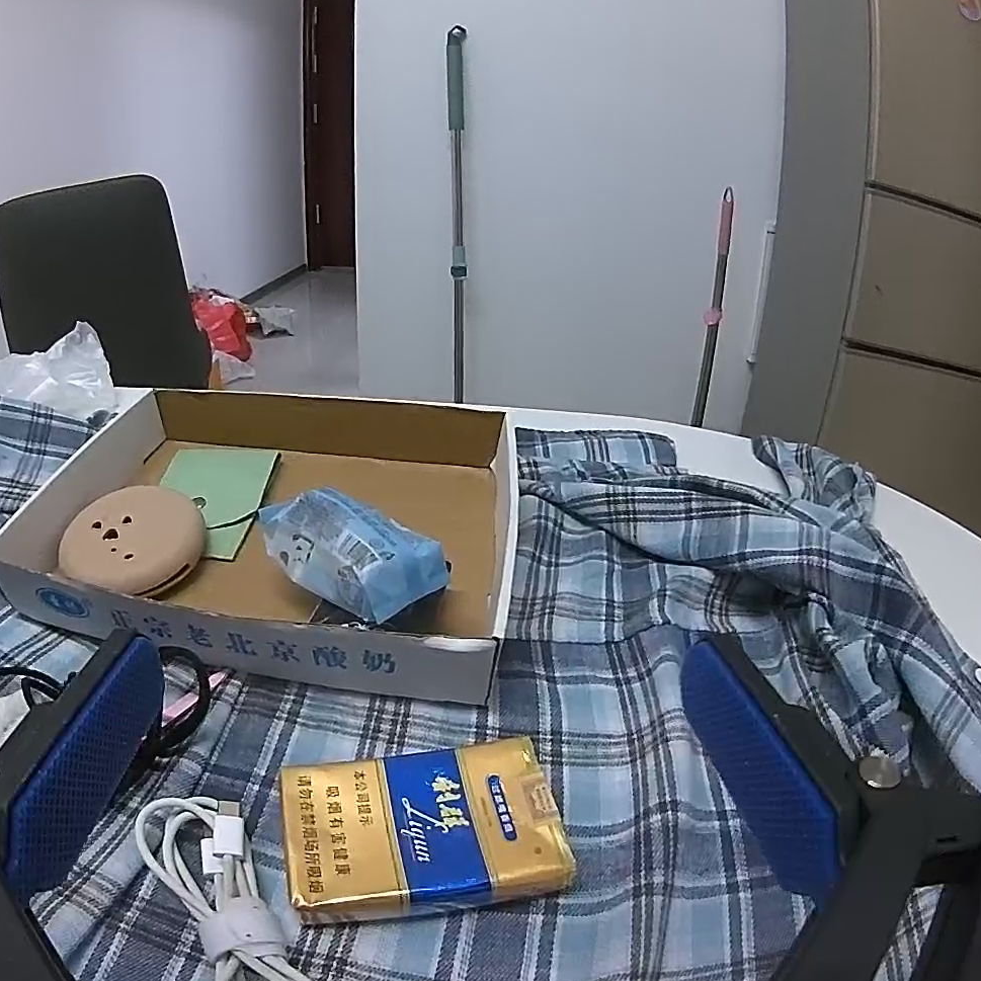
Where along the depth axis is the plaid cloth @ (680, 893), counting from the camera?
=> 0.15 m.
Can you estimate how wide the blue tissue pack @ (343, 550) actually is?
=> 0.04 m.
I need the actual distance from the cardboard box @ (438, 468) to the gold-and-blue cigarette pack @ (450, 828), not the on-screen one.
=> 0.24 m.
